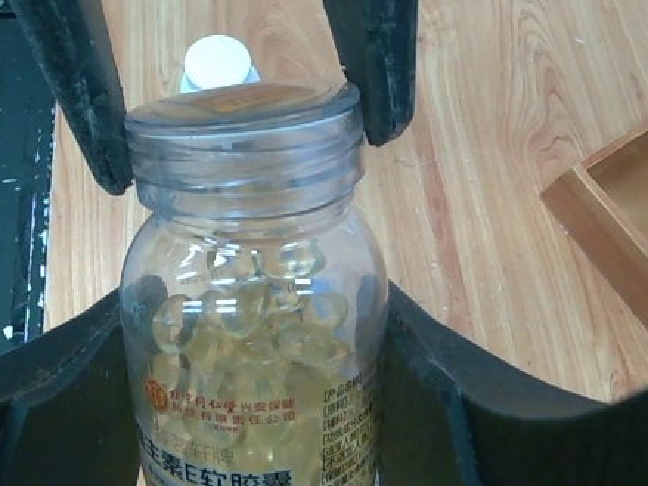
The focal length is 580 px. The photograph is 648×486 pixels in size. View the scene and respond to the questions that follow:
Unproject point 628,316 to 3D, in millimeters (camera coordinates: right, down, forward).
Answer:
(200, 48, 393)

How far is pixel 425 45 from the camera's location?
0.449 metres

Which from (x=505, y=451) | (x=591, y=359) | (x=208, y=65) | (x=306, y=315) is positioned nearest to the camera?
(x=505, y=451)

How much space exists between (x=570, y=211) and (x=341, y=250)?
1.122 feet

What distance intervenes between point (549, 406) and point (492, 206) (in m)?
0.358

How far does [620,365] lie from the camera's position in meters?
0.382

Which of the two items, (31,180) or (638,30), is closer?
(31,180)

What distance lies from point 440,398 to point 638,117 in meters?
0.448

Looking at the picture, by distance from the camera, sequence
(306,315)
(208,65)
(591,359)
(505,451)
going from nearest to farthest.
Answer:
1. (505,451)
2. (306,315)
3. (208,65)
4. (591,359)

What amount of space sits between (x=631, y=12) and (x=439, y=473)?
51.6 centimetres

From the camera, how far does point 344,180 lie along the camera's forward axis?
0.297ft

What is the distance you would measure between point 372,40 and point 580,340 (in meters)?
0.355

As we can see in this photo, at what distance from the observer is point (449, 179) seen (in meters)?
0.412

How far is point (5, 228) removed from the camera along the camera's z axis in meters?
0.369

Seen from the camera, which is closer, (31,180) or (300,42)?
(31,180)

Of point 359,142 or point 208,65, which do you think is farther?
point 208,65

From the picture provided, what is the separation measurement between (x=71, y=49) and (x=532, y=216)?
0.381m

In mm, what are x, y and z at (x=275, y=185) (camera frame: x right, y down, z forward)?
(-7, -8, 83)

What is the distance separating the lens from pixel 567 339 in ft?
1.259

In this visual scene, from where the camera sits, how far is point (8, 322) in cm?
35.1

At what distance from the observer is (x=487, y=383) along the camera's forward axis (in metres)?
0.081

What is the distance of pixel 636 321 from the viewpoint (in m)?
0.392

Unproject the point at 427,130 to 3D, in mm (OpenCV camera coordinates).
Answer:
(76, -83, 424)
